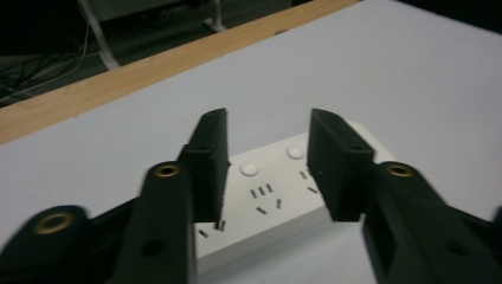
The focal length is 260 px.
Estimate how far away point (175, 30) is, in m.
1.843
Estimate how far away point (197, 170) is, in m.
0.081
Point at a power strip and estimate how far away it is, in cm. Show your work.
Location: (274, 207)
Opposite edges: (232, 156), (269, 243)
Apparent span = √((269 − 232)² + (243 − 156)²) = 95 px
True span ≈ 7.2 cm
Distance = focal length × true span ÷ apparent span = 260 × 7.2 ÷ 95 = 19.7 cm
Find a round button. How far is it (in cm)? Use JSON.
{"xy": [250, 168], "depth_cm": 20.1}
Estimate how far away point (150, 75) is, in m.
0.365
